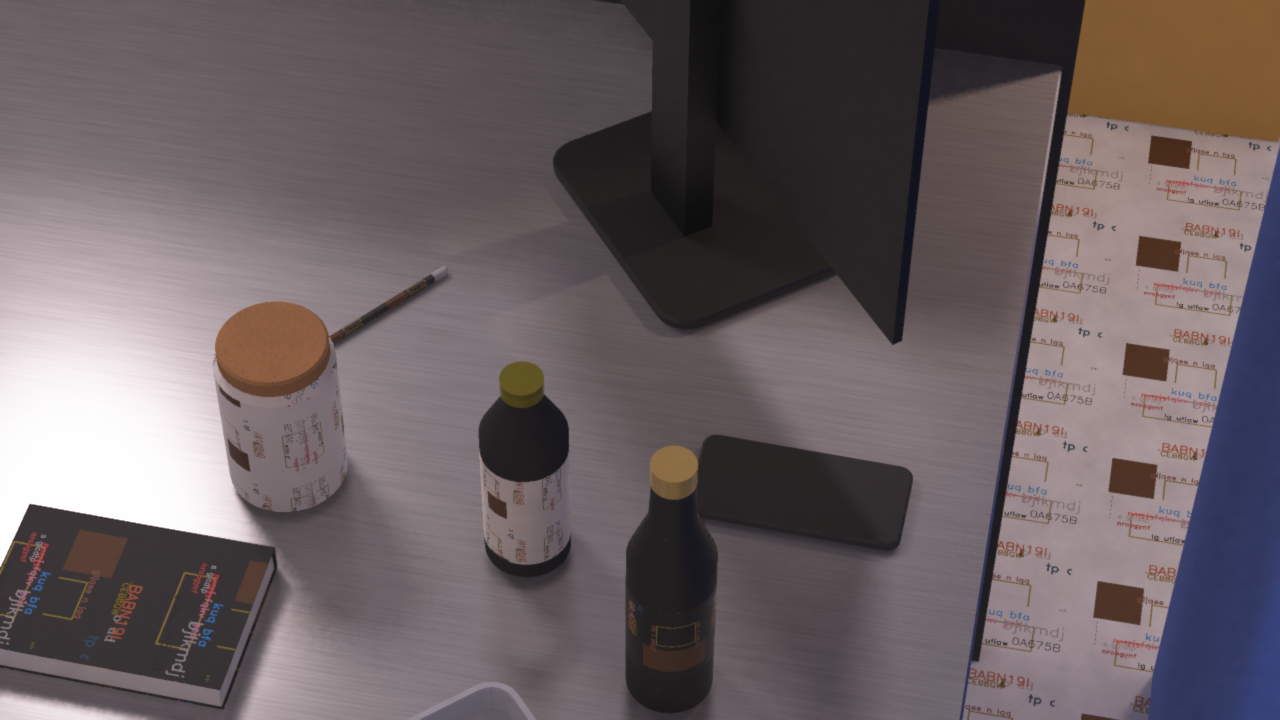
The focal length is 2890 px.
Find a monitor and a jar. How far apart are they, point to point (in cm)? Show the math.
Monitor: at (799, 129), depth ≈ 203.4 cm
Jar: at (280, 406), depth ≈ 198.1 cm
Difference across the image ≈ 40.8 cm
Depth difference = 203.4 - 198.1 = 5.3 cm
Straight-line distance = √(difference across the image² + depth difference²) = √(40.8² + 5.3²) = 41.1 cm
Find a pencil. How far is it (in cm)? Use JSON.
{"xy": [389, 304], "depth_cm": 220.0}
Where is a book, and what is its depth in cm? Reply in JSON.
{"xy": [130, 604], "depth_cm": 199.0}
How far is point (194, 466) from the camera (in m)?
2.102
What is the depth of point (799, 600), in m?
2.026
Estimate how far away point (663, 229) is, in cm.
224.8
